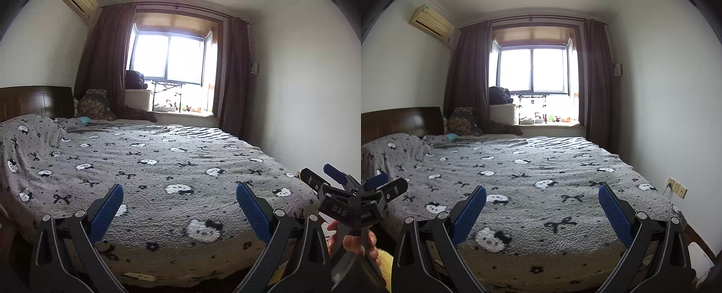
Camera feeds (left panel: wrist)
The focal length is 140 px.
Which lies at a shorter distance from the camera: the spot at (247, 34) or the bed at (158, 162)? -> The bed at (158, 162).
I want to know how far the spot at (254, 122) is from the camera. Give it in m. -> About 1.849 metres.
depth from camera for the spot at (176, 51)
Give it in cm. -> About 228.8 centimetres.
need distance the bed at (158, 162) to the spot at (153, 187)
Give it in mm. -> About 204 millimetres.
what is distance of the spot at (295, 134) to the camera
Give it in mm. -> About 1128 millimetres.
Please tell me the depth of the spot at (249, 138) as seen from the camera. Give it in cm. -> About 198.3 centimetres.
